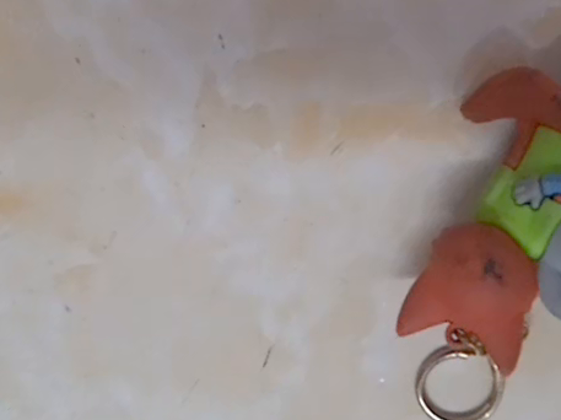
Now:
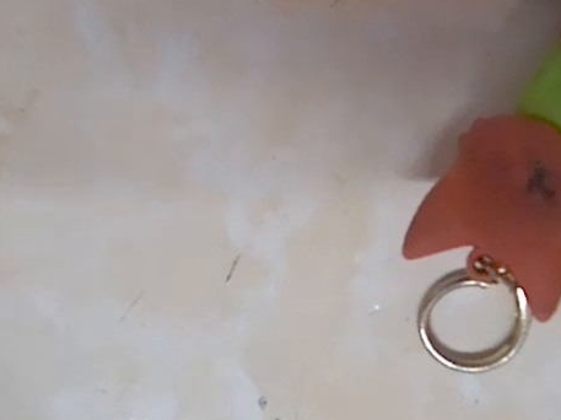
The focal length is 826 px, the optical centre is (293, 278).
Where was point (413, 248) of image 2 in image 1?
[403, 329]
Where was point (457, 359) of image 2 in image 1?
[449, 417]
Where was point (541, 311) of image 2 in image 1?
[505, 369]
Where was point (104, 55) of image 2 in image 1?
[164, 202]
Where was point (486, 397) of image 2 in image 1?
out of view
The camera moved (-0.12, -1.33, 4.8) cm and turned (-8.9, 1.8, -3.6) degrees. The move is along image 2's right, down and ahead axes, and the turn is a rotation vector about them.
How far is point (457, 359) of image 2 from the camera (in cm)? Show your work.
In image 1: (449, 417)
Lens distortion: small, but non-square pixels can throw off triangulation
Estimated depth ≈ 17.3 cm
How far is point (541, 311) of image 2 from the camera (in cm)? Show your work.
In image 1: (505, 369)
Lens distortion: small, but non-square pixels can throw off triangulation
Estimated depth ≈ 14.9 cm
